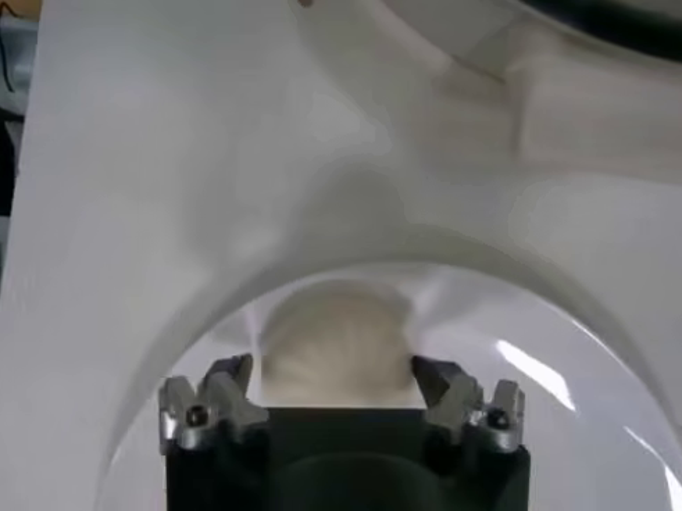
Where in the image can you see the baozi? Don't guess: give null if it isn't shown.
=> 329,347
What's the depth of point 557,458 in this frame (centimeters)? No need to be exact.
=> 25 centimetres from the camera.
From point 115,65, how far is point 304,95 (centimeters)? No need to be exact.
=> Around 11 centimetres.
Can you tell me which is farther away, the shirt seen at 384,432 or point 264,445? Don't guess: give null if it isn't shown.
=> null
